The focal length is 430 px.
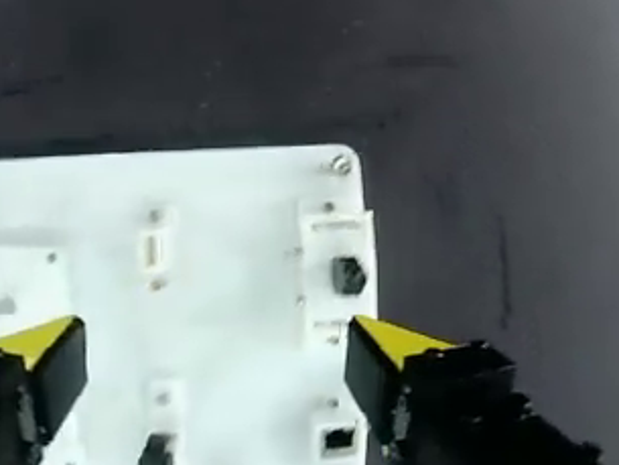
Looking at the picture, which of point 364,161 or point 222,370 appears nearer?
point 222,370

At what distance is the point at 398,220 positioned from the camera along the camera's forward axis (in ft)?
0.681

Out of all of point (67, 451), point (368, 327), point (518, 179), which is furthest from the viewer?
point (518, 179)

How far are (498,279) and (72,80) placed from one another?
0.248 meters

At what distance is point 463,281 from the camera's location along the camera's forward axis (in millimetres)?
211

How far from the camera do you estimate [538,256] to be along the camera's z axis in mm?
219

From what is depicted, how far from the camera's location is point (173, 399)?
18.1cm

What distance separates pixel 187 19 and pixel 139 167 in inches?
3.32

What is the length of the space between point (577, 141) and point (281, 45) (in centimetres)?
19.0

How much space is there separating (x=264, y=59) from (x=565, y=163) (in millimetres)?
186

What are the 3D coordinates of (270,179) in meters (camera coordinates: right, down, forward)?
(-0.017, -0.024, 0.192)

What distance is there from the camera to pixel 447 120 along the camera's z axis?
0.703ft

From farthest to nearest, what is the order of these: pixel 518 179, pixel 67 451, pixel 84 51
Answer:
1. pixel 518 179
2. pixel 84 51
3. pixel 67 451

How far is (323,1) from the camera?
8.20 inches

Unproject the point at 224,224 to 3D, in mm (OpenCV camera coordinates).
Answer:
(-38, -3, 188)

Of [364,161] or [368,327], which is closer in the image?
[368,327]

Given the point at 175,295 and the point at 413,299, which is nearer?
the point at 175,295

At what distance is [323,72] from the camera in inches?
8.11

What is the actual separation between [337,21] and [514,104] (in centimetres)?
11.2

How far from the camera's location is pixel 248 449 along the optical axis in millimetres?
186

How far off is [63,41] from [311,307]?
0.186m

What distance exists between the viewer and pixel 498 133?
0.717 feet

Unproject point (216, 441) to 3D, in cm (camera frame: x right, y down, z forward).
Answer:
(-4.0, 10.1, 18.4)
